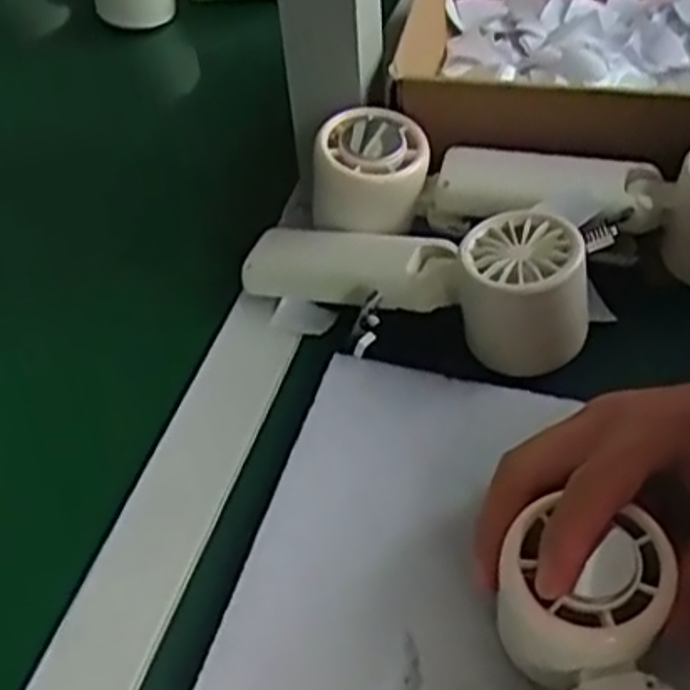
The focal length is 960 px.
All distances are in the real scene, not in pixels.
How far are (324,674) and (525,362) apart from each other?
164 millimetres

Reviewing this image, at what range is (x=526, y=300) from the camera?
40.1 centimetres

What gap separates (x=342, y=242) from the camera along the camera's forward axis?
0.473 m

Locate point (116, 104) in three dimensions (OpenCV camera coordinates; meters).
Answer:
(-0.163, -0.171, 0.694)

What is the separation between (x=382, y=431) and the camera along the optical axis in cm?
41.3

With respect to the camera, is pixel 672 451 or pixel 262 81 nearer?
pixel 672 451

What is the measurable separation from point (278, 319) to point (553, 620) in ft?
0.716

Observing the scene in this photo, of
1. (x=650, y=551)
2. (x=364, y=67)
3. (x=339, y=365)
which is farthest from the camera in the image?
(x=364, y=67)

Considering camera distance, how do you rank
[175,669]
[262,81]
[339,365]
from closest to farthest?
[175,669], [339,365], [262,81]

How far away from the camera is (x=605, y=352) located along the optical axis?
1.459ft

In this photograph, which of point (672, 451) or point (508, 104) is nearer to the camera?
point (672, 451)

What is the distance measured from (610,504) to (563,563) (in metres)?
0.027

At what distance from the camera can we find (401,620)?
0.358 meters

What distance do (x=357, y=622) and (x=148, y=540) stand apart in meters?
0.093

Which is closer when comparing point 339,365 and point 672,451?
point 672,451

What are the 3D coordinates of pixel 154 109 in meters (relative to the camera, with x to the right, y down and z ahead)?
(-0.137, -0.170, 0.703)

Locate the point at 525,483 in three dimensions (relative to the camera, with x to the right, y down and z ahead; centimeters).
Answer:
(6.5, 5.0, 34.5)

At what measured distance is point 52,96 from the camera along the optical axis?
758 millimetres

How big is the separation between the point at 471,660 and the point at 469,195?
0.227m

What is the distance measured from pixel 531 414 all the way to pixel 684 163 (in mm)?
144

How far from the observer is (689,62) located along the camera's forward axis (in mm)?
572

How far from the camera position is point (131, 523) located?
1.286ft

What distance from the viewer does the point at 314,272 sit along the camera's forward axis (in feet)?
1.520
